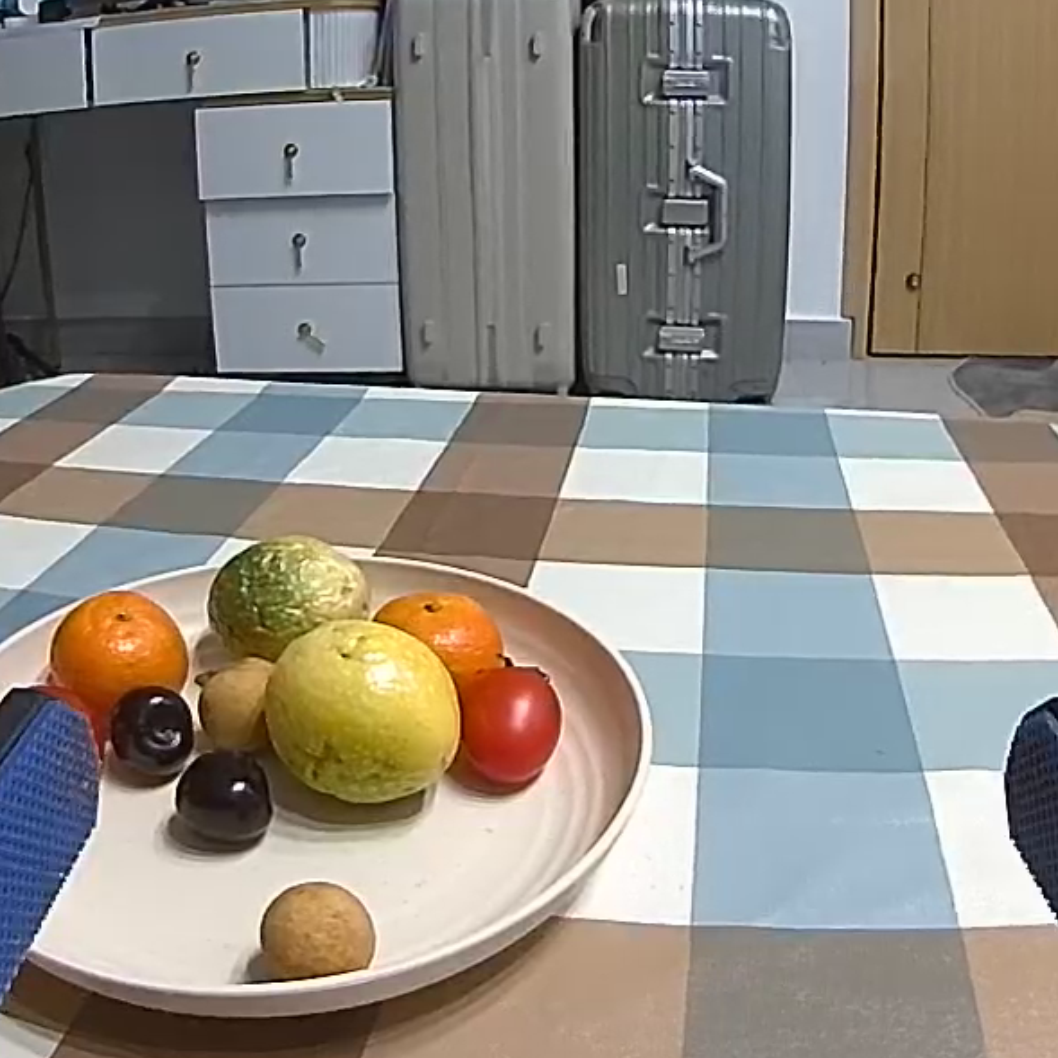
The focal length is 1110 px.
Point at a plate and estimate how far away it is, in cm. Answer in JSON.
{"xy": [457, 873], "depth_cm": 26.3}
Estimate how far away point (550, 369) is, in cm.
201.6
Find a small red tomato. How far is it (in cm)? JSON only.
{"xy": [505, 712], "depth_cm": 29.7}
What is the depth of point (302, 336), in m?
2.03
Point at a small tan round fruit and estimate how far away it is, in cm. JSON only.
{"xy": [317, 931], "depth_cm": 21.9}
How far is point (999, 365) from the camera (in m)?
2.43
